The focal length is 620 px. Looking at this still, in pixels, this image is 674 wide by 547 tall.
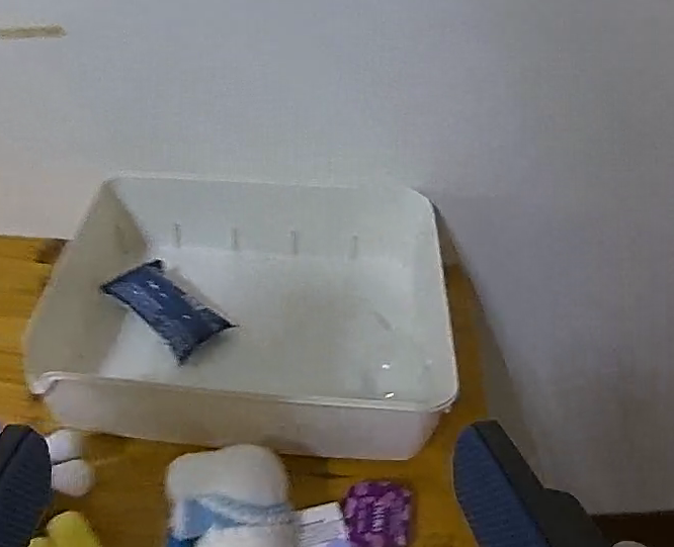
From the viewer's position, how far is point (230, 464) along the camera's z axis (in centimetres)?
37.7

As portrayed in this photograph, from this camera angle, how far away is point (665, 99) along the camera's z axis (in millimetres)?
478

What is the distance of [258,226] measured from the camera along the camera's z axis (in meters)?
0.58

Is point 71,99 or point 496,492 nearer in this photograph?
point 496,492

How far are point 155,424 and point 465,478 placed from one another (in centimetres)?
36.9

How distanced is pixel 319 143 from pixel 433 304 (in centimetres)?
16.6

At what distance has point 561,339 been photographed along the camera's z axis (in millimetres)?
692

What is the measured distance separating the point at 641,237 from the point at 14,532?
2.031 ft

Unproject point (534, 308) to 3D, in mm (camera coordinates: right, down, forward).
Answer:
(216, 39, 658)

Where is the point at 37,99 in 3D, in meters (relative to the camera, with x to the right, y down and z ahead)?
(-0.258, -0.152, 0.486)

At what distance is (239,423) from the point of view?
42.5cm

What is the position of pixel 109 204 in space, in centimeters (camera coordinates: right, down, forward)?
(-20.5, -6.2, 53.9)

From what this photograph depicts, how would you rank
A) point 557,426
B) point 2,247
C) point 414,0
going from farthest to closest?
1. point 557,426
2. point 2,247
3. point 414,0

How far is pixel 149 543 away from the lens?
397mm

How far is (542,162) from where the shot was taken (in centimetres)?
52.9

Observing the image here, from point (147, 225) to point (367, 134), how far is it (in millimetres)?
230

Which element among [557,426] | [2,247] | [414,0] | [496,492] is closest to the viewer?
[496,492]

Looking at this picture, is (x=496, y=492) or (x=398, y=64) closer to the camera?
(x=496, y=492)

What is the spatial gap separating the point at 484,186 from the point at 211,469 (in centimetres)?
34.0

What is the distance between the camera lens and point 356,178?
0.55 meters

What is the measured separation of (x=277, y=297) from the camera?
560 mm

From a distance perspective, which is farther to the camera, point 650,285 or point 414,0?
point 650,285

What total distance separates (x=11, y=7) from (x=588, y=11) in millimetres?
460
